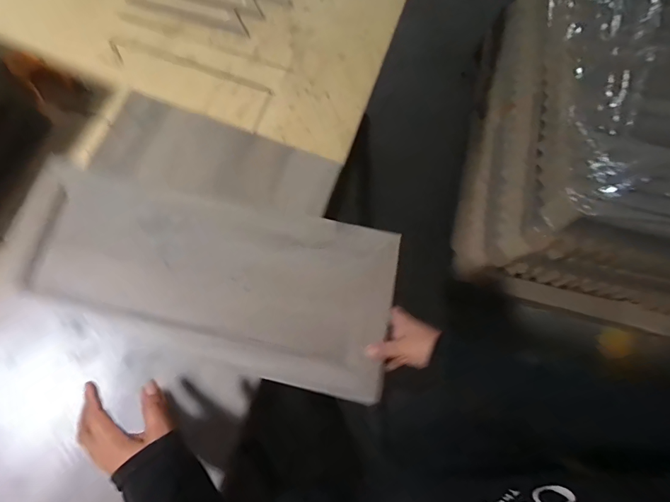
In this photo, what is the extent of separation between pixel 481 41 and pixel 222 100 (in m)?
1.425

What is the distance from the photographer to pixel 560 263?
1133 mm

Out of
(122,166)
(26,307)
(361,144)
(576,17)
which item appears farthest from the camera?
(361,144)

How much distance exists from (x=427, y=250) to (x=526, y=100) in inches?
23.03

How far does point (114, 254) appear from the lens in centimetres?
52.6

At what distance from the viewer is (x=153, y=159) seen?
23.05 inches

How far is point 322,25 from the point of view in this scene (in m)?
0.704

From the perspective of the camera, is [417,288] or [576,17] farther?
[417,288]

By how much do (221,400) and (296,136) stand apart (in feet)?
1.360

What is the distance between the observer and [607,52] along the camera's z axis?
3.548ft

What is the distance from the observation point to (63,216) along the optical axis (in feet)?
1.743

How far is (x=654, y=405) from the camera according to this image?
1.570 m

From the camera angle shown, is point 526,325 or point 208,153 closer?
point 208,153

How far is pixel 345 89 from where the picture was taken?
67.7 cm

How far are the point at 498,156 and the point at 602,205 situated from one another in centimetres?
44.2

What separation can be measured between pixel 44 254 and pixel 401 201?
1231 mm

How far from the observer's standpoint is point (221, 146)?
59.7cm

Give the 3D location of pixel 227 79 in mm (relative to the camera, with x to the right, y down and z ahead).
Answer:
(-183, -289, 653)

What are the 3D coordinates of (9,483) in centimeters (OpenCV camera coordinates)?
(-39.5, 28.3, 44.3)

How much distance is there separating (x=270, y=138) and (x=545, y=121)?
0.818 metres

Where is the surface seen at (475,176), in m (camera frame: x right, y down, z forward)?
(0.476, -0.257, 1.425)

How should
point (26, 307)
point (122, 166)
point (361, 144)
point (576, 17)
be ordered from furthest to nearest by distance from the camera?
point (361, 144) > point (576, 17) > point (122, 166) > point (26, 307)

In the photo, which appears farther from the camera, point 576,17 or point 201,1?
point 576,17
